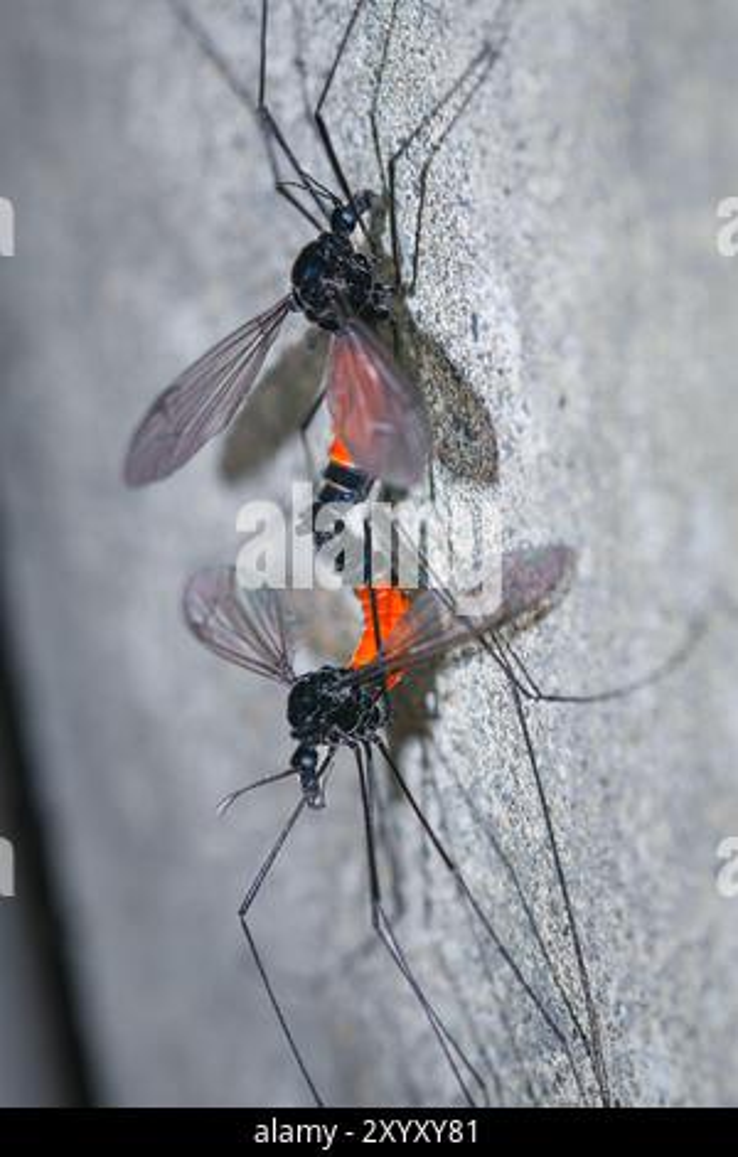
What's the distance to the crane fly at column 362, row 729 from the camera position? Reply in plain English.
Around 3 inches.
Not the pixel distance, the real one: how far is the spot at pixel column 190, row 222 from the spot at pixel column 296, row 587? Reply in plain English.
approx 1 inch
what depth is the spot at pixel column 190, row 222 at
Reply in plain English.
4 inches or so.
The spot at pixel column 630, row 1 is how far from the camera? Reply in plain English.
About 4 inches from the camera.
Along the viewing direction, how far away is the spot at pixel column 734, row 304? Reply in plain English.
4 inches from the camera.
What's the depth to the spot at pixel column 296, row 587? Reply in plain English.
The camera is 4 inches from the spot at pixel column 296, row 587.
